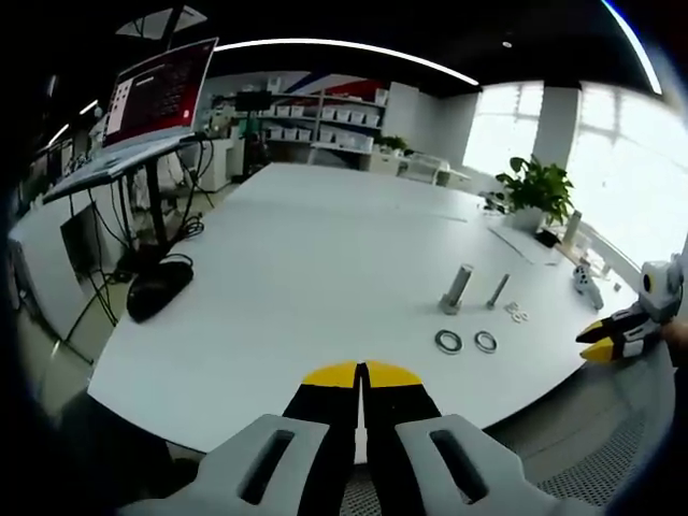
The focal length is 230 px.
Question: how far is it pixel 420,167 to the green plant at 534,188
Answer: 239.3 cm

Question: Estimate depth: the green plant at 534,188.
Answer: 72.7 cm

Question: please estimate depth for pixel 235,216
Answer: 43.7 cm

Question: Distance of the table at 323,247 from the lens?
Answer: 37.9 cm

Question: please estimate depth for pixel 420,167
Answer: 289.9 cm

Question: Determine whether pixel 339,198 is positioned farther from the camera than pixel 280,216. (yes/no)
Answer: yes

